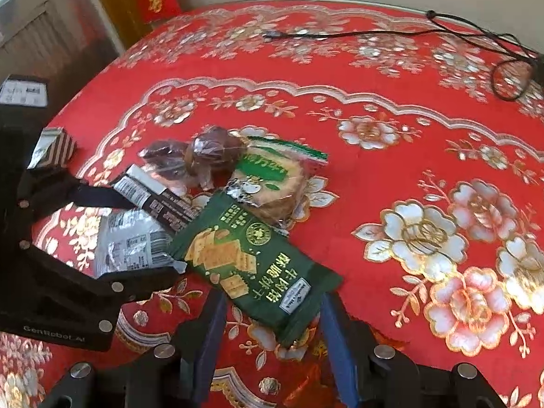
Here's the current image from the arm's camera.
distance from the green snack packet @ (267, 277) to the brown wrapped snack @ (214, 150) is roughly 3.5 inches
